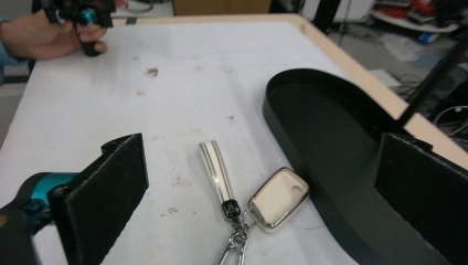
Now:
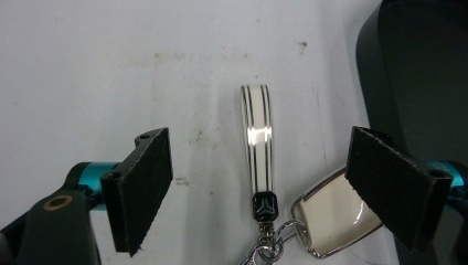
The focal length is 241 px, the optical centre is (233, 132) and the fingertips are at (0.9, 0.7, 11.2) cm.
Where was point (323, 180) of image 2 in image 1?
[262, 184]
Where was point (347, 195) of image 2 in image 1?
[280, 189]
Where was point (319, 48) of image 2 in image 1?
[241, 117]
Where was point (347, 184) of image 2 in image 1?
[278, 183]
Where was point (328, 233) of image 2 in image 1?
[274, 213]
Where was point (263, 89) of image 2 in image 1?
[213, 143]
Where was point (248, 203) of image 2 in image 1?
[220, 211]
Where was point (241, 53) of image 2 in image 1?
[194, 129]
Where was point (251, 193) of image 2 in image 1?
[220, 203]
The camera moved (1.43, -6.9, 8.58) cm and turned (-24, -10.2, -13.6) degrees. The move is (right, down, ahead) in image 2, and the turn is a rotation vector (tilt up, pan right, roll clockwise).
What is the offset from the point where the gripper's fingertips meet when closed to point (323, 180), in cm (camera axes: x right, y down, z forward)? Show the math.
In image 1: (262, 184)
Lens distortion: small
With the camera's turn undone = (262, 184) rotated by (24, 10.2, 13.6) degrees = (305, 93)
Parallax in y = 93 - 180 = -87 px
Pixels from centre = 93 - 132 = -39 px
Depth = (focal length * move down - pixels from centre * move ahead) / parallax = (241 * (-6.9) - (-39) * 8.58) / (-87) = (-1662.9 - (-334.62)) / (-87) = -1328.28 / (-87) = 15.3 cm
Right of the camera = (x - centre x) * depth / focal length = (323 - 233) * 15.3 / 241 = 5.7 cm
Down from the camera = (y - centre y) * depth / focal length = (180 - 132) * 15.3 / 241 = 3.0 cm
From the fingertips = (right, down, depth) - fingertips = (5.7, 3.0, 15.3) - (0.9, 0.7, 11.2) = (4.8, 2.3, 4.1) cm
Would closing now pinch that exact spot? no
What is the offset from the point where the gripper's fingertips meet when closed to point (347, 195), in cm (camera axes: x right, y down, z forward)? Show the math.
In image 1: (280, 189)
Lens distortion: small
With the camera's turn undone = (280, 189) rotated by (24, 10.2, 13.6) degrees = (322, 103)
Parallax in y = 103 - 195 = -92 px
Pixels from centre = 103 - 132 = -29 px
Depth = (focal length * move down - pixels from centre * move ahead) / parallax = (241 * (-6.9) - (-29) * 8.58) / (-92) = (-1662.9 - (-248.82)) / (-92) = -1414.08 / (-92) = 15.4 cm
Right of the camera = (x - centre x) * depth / focal length = (347 - 233) * 15.4 / 241 = 7.3 cm
Down from the camera = (y - centre y) * depth / focal length = (195 - 132) * 15.4 / 241 = 4.0 cm
From the fingertips = (right, down, depth) - fingertips = (7.3, 4.0, 15.4) - (0.9, 0.7, 11.2) = (6.4, 3.3, 4.2) cm
Would closing now pinch that exact spot? no
